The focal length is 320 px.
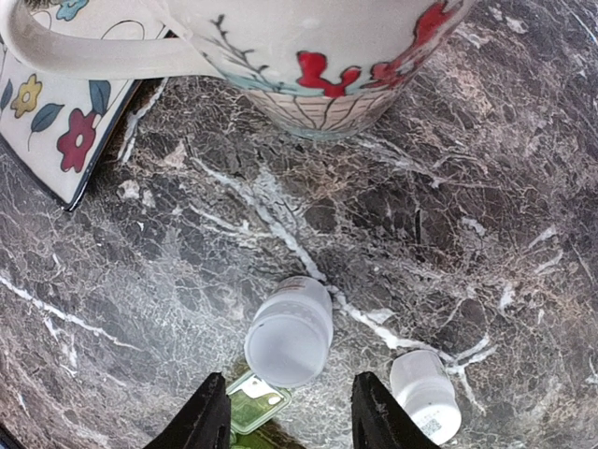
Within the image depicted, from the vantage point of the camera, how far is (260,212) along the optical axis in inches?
6.36

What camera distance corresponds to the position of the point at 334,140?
15.5 centimetres

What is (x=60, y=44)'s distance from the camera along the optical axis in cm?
7.4

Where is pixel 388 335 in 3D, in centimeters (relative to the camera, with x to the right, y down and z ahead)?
(5.2, 5.8, 15.7)

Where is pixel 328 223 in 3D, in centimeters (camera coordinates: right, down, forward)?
(1.9, -0.1, 15.8)

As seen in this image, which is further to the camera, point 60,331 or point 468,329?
point 60,331

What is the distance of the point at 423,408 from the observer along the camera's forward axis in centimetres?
10.7

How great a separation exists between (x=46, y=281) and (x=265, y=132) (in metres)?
0.19

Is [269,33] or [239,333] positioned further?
[239,333]

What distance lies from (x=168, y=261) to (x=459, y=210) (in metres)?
0.16

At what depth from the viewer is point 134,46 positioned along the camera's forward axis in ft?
0.31

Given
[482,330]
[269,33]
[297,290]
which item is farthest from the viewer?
[482,330]

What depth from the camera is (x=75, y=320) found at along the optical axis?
0.18 metres

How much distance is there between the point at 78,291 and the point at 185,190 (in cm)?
10.7

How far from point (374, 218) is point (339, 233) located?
0.02 m

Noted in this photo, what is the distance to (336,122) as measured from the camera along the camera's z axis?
0.359ft

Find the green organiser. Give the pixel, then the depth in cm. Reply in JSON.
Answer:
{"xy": [254, 401], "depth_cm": 14.9}

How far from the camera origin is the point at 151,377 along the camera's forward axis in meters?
0.18
